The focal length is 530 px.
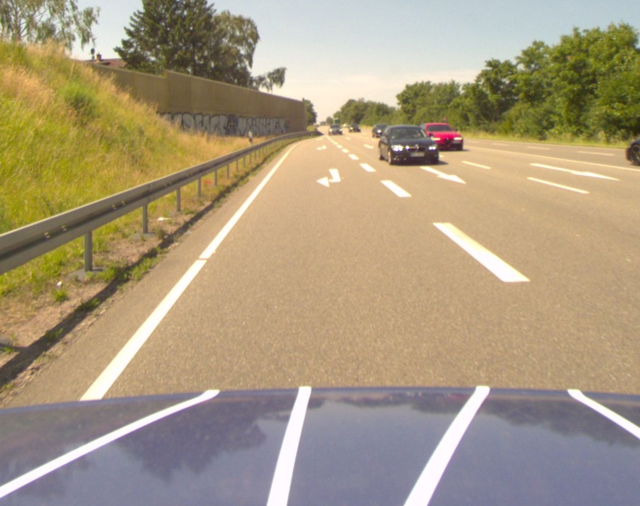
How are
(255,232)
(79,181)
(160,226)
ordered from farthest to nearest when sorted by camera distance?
(79,181), (160,226), (255,232)

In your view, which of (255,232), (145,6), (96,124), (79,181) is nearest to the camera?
(255,232)

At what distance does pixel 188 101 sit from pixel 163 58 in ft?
64.4

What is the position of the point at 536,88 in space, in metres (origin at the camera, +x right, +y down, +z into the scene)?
(20.95, -15.83, 49.31)

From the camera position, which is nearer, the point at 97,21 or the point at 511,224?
the point at 511,224

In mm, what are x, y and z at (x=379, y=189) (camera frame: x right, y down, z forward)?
(1449, -1594, 13099)

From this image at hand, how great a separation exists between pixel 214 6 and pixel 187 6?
3.95m

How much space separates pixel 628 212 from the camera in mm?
9383

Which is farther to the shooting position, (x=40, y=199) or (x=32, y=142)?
(x=32, y=142)

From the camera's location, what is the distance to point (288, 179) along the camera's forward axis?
52.0 feet

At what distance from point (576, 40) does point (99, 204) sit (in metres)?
40.2

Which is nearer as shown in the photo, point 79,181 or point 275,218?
point 275,218

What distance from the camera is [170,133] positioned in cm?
2304

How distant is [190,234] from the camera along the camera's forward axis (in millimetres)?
8554

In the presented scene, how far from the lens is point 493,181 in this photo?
14075 millimetres

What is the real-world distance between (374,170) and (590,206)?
8867mm

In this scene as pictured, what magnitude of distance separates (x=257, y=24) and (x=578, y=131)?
150ft

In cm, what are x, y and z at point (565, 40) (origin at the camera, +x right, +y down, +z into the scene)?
(1962, -1680, 3985)

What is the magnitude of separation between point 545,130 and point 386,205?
1635 inches

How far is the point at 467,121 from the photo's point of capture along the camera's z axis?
7055 centimetres

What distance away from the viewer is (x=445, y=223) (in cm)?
882

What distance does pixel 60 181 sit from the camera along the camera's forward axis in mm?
11213

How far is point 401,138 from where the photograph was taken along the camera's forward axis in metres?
20.5
